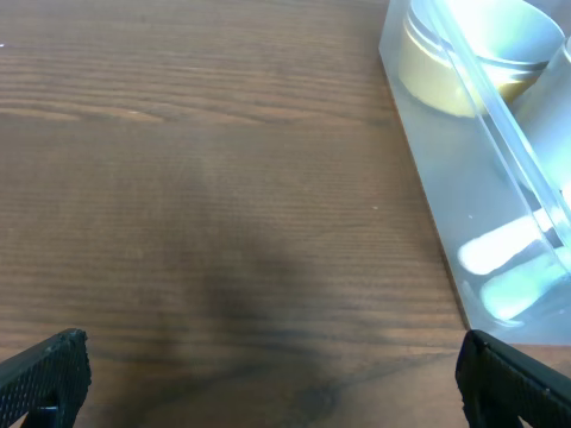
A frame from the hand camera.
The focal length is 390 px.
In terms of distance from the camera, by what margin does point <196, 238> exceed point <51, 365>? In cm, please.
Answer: 15.3
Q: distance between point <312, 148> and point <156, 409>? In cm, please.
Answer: 19.9
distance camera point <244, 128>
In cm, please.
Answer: 29.7
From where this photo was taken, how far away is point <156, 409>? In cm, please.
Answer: 17.8
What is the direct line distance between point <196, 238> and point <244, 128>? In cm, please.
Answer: 10.4
